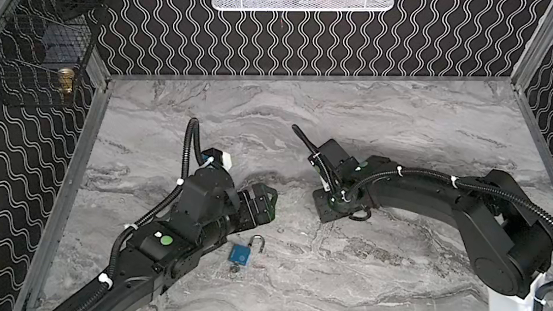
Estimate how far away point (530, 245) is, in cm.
52.7
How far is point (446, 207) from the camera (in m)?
0.558
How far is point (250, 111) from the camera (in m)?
1.155
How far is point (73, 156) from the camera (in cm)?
111.6
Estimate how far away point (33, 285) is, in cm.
91.7
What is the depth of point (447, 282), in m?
0.876
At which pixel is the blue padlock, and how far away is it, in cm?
(240, 254), 90.2 cm
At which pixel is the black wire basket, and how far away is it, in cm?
(36, 51), 94.5 cm
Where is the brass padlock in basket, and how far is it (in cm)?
(67, 74), 82.6 cm
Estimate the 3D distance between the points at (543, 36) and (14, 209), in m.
1.282
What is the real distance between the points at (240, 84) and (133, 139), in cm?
31.5
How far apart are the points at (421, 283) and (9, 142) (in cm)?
85.9
